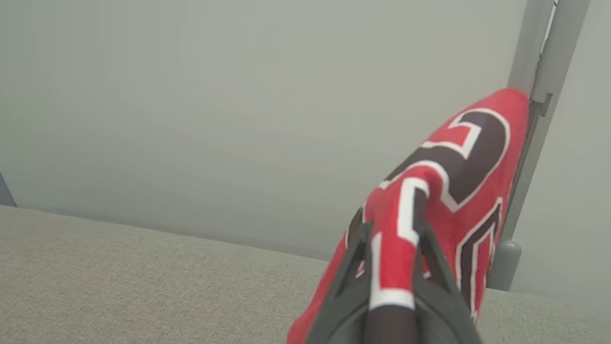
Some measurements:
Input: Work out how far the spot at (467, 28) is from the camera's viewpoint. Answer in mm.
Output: Close to 517 mm.
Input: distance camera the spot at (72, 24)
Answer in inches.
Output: Roughly 28.6 in from the viewpoint.
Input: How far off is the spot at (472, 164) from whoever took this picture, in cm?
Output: 10.1 cm from the camera.
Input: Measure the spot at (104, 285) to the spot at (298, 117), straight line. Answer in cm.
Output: roughly 34.6 cm
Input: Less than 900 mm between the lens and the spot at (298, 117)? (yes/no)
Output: Yes
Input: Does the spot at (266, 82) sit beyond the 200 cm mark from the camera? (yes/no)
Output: No
